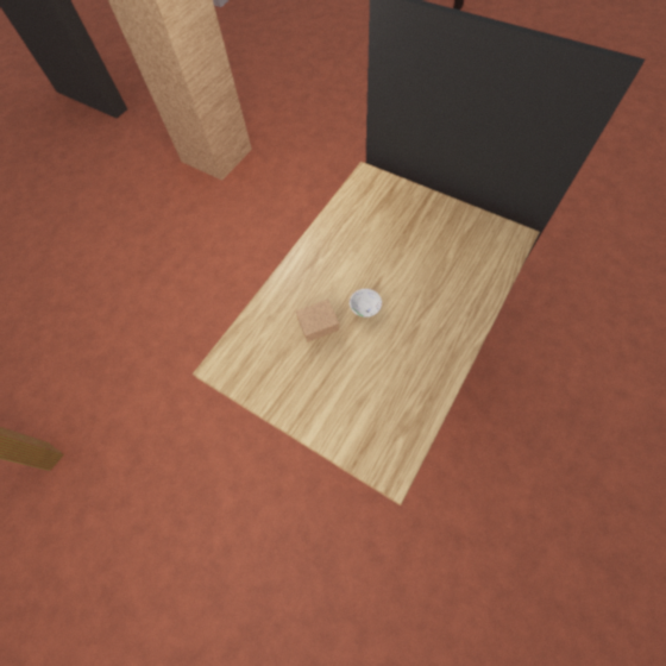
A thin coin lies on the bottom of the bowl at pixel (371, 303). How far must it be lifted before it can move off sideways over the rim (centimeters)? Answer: 2
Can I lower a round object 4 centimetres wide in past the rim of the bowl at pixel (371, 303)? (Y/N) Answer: Y
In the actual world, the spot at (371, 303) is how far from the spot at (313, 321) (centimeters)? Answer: 17
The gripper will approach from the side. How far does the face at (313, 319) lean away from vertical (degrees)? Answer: 90
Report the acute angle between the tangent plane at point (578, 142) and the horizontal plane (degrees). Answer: 90
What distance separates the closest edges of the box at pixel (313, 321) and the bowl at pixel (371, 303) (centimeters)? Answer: 5
